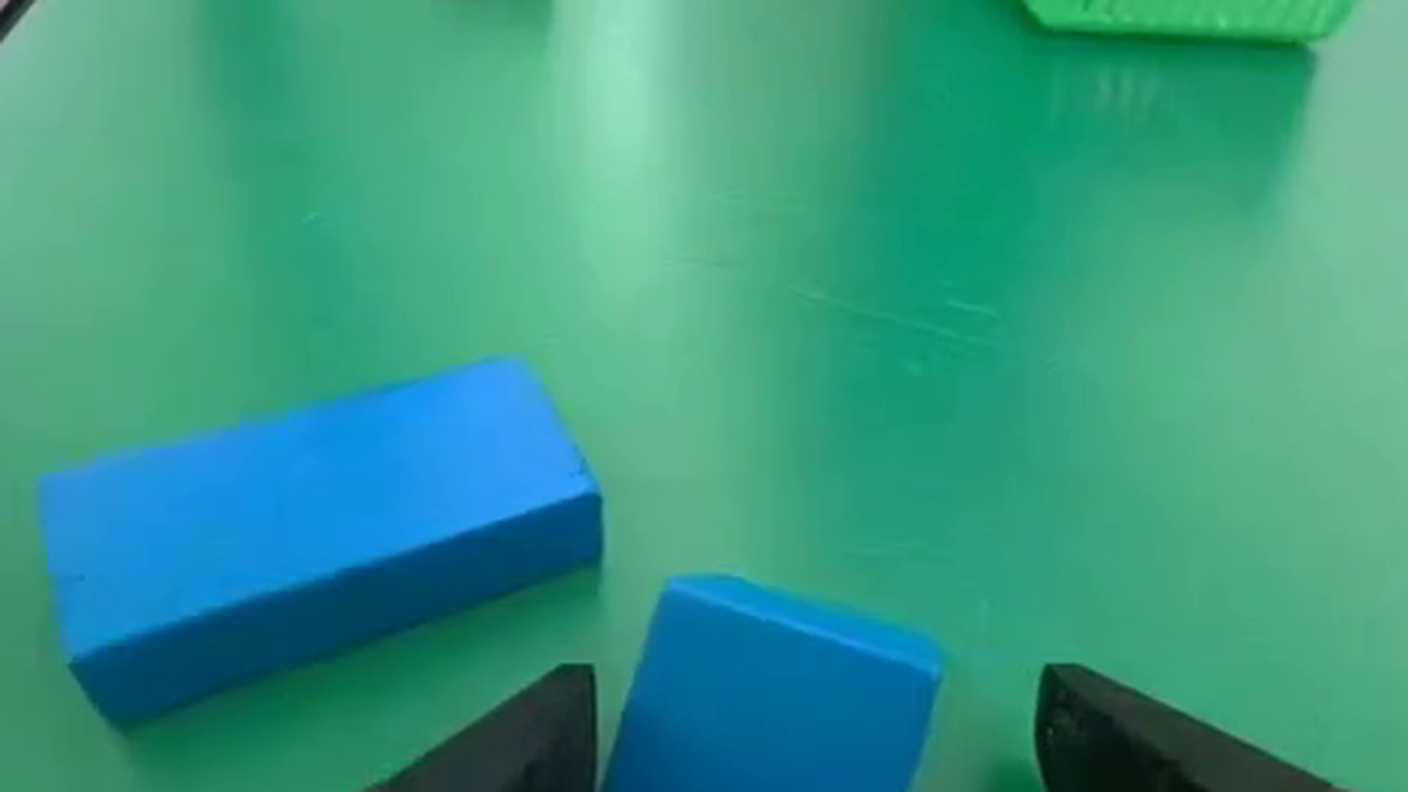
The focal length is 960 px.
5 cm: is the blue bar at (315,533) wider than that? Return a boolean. False
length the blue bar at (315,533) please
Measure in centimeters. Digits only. 5.7
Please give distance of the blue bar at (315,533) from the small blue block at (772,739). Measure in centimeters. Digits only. 5.4
